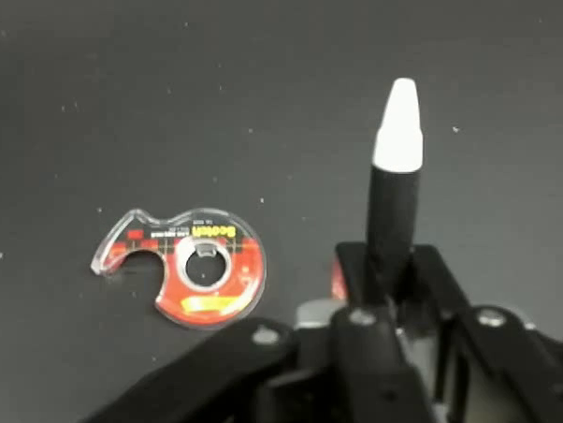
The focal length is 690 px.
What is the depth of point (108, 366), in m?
0.36
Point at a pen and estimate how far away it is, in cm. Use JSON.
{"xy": [398, 136], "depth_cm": 14.9}
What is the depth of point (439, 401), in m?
0.14
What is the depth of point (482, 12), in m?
0.45
